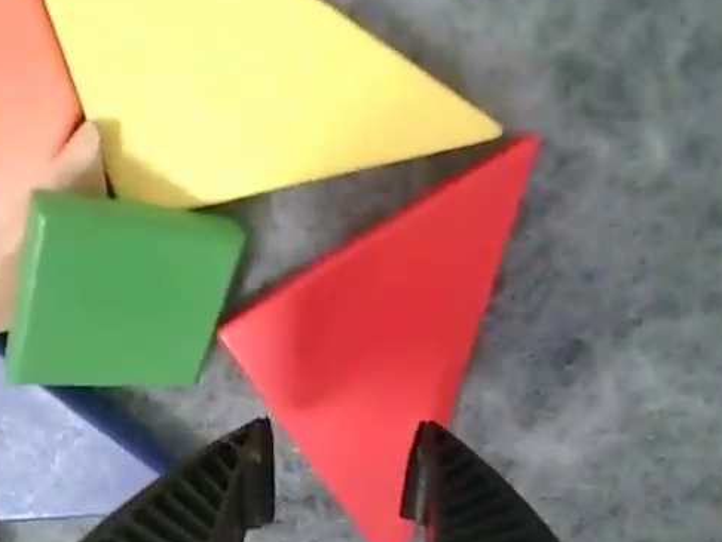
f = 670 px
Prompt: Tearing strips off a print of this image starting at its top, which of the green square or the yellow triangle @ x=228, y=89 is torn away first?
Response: the yellow triangle

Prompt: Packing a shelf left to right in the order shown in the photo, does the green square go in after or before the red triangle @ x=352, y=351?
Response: before

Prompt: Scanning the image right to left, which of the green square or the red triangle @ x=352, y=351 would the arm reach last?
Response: the green square

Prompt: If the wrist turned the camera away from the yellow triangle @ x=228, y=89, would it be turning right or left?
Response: right

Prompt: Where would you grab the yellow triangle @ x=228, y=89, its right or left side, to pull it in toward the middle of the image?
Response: right

